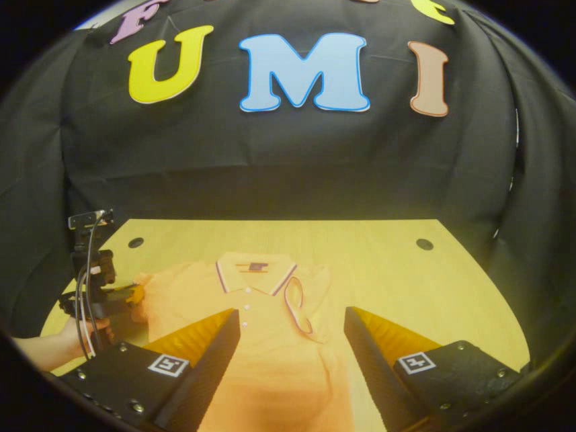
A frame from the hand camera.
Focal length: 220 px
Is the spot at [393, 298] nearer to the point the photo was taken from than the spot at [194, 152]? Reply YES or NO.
YES
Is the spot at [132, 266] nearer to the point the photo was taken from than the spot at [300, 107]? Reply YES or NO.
YES
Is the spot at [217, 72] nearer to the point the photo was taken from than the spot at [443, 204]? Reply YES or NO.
YES
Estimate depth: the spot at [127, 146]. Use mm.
543 mm
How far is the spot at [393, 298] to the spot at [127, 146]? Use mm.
904 mm
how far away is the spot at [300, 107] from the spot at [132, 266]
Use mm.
635 mm
